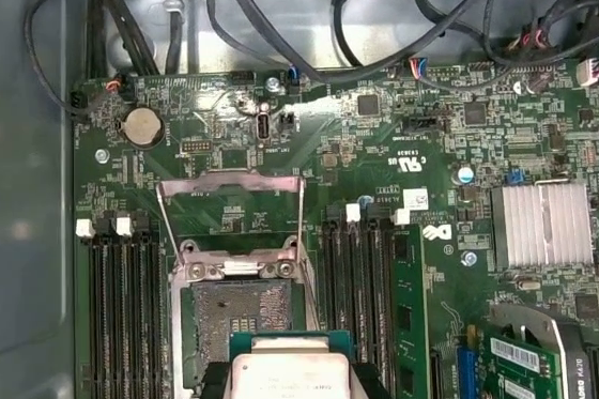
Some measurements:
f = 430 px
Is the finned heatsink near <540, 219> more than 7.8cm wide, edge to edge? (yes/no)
no
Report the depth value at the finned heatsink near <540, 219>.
21.5cm
